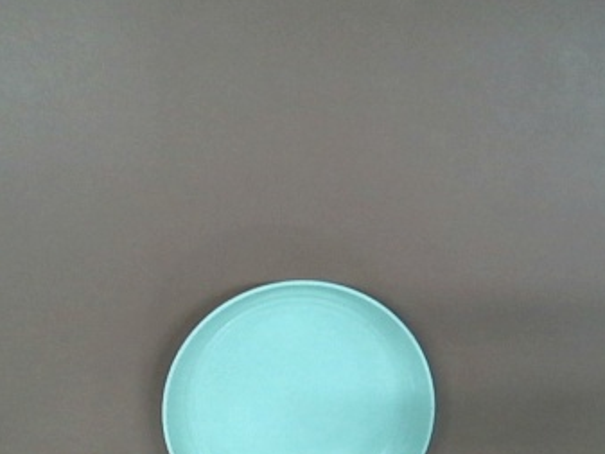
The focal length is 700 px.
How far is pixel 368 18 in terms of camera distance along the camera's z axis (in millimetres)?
497

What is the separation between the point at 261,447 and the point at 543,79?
33.9 centimetres

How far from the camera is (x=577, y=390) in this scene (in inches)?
21.04

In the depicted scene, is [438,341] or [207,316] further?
[438,341]

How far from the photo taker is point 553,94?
1.681 feet

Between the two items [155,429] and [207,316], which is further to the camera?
[155,429]

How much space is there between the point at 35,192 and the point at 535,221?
36.1 cm

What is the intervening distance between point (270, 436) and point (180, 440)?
0.068 metres

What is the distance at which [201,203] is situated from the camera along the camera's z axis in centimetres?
49.8

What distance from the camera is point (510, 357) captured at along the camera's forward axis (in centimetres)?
52.8

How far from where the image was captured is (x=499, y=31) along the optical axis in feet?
1.657

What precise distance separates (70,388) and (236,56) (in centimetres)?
26.7

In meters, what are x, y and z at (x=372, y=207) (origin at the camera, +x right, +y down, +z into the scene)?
(0.050, -0.013, 0.509)

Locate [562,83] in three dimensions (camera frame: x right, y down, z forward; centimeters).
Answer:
(18.5, -10.1, 51.2)

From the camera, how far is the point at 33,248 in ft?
1.612

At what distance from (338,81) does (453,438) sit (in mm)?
283

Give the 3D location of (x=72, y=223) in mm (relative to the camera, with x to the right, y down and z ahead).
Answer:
(-163, -2, 492)

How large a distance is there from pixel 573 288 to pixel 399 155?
16.8cm

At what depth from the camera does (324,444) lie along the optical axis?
520mm

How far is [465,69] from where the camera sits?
50.5cm
